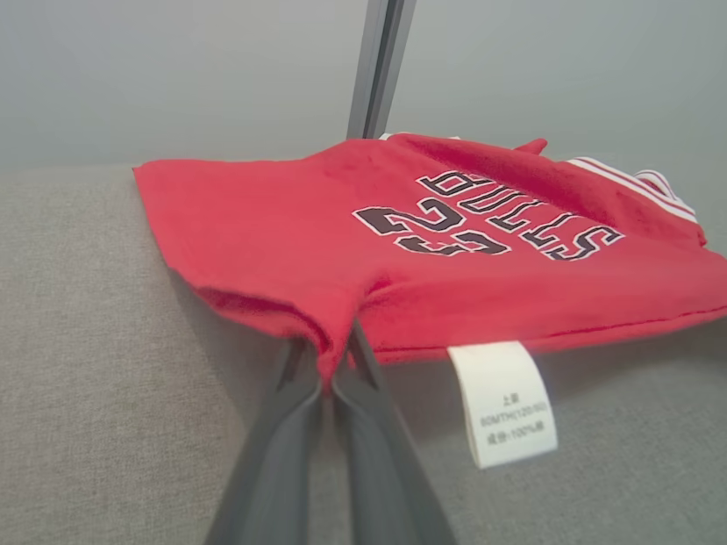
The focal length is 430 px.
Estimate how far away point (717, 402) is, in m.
0.24
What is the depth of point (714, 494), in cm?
19.9
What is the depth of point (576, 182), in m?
0.34
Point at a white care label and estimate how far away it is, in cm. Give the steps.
Position in the image: (512, 430)
Edge pixels: (491, 343), (518, 459)
Size in pixels = √((518 − 491)² + (459 − 343)²) = 119 px
Real size ≈ 3.1 cm
Depth = focal length × real size / size in pixels = 430 × 3.1 / 119 = 11.2 cm
